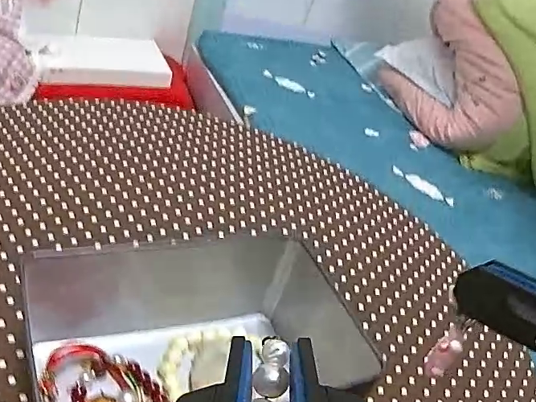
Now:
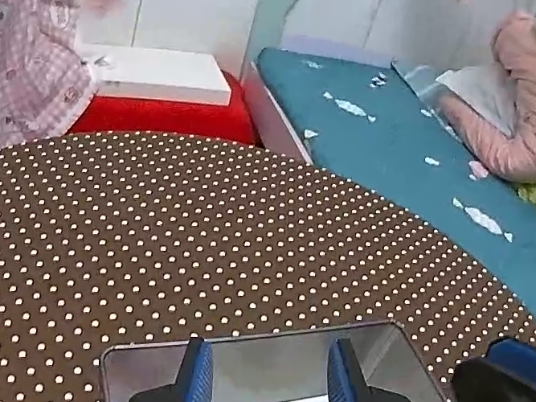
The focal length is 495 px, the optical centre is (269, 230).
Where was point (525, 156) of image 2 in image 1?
[465, 124]
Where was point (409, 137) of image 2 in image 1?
[349, 111]
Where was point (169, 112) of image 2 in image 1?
[112, 97]
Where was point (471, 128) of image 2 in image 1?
[410, 99]
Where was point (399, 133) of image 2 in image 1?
[339, 107]
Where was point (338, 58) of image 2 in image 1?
[278, 38]
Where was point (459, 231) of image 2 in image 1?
[400, 193]
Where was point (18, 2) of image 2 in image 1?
out of view
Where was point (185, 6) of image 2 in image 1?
out of view
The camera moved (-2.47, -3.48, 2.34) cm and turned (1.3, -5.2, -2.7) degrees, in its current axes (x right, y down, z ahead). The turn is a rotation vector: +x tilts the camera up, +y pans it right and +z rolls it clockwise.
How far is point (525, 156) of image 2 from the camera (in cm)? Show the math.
In image 1: (465, 124)
Lens distortion: too large to triangulate
Estimated depth ≈ 119.4 cm
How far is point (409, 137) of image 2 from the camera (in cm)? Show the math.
In image 1: (349, 111)
Lens distortion: too large to triangulate
Estimated depth ≈ 132.3 cm
